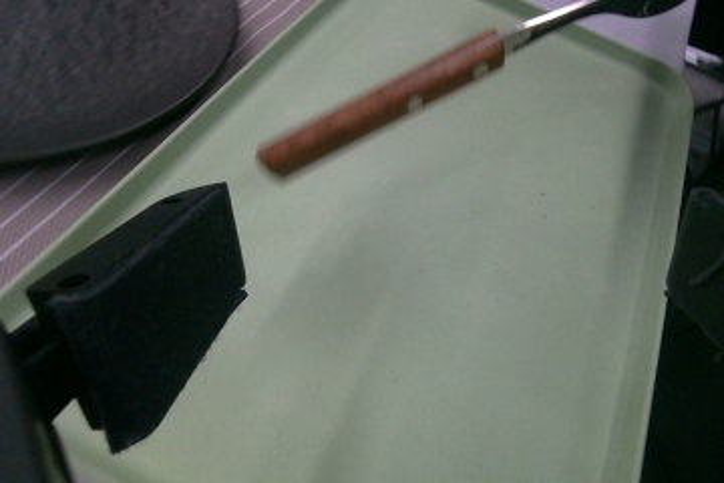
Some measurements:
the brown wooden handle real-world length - 3.6 in
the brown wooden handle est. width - 0.4 in
